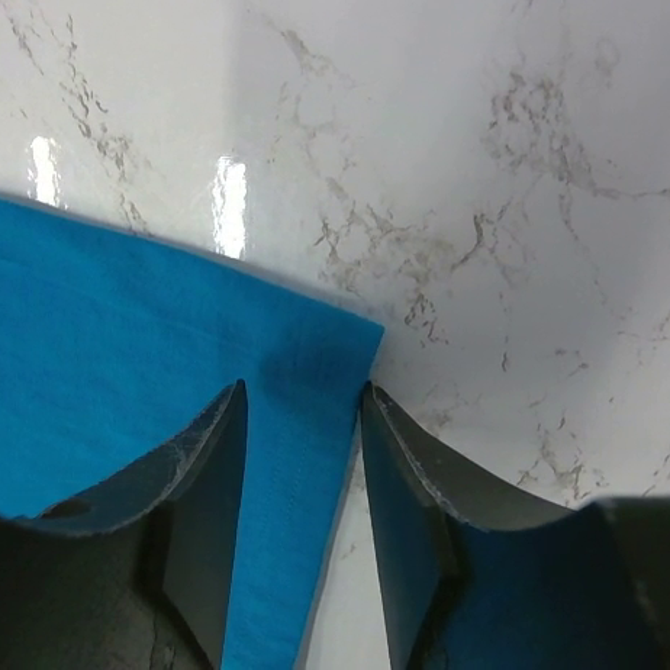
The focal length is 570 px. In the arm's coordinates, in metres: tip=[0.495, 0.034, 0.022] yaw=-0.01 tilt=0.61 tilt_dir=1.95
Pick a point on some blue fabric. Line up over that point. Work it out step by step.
Blue fabric: pixel (29, 347)
Spot straight below the gripper: (309, 389)
Offset right in the picture ≈ -0.092 m
Offset up in the picture ≈ 0.004 m
Picture right, in the arm's axes = (cos(yaw), sin(yaw)) = (cos(-0.01), sin(-0.01)) = (1.000, -0.010)
Picture up, in the arm's axes = (-sin(yaw), cos(yaw)) = (0.010, 1.000)
Move = offset right × picture right + offset up × picture up = -0.092 × (1.000, -0.010) + 0.004 × (0.010, 1.000) = (-0.092, 0.005) m
Goal = tip + move = (0.495, 0.034) + (-0.092, 0.005) = (0.403, 0.039) m
Length of the move = √((-0.092)² + 0.005²) = 0.092 m
Lined up before moving (within 0.02 m)? 0.092 ≥ 0.02, so no
